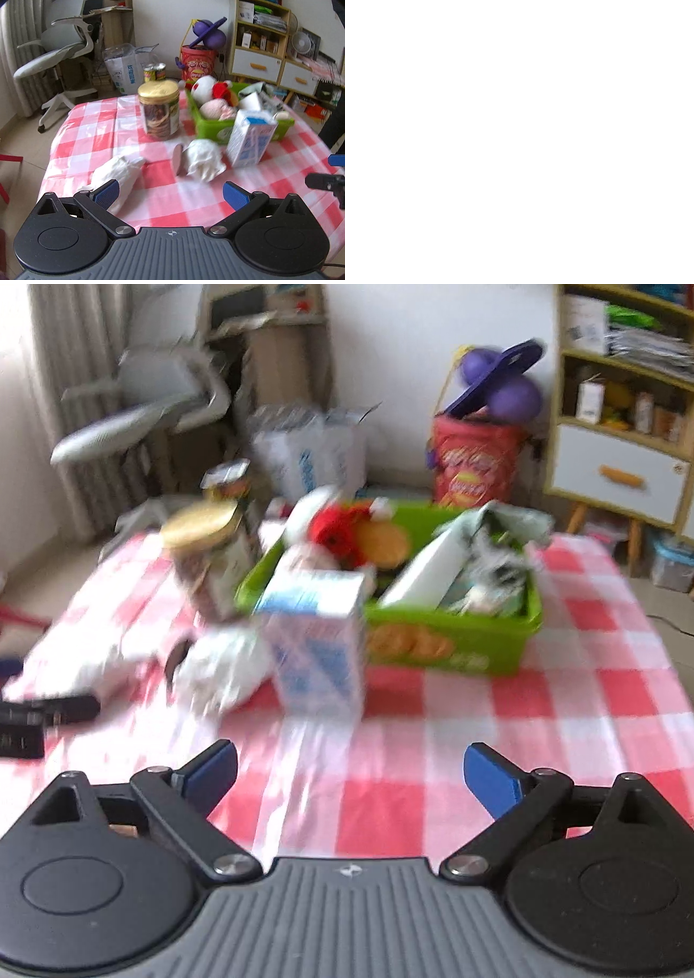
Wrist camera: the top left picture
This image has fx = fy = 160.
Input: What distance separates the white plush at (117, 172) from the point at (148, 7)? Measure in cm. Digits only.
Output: 137.0
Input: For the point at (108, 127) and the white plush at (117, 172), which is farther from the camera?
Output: point at (108, 127)
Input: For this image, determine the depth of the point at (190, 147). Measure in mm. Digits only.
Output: 270
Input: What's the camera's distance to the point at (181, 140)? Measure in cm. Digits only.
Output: 35.0
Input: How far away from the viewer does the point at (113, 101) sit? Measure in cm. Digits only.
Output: 48.3
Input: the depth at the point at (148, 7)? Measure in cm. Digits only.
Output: 94.8
